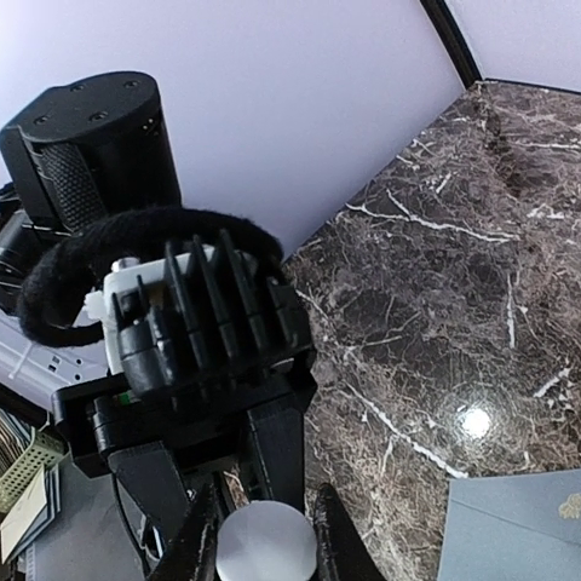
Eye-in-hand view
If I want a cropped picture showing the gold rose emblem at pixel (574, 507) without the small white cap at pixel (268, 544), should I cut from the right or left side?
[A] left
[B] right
A

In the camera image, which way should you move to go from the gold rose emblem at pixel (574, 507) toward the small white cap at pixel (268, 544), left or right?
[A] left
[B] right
A

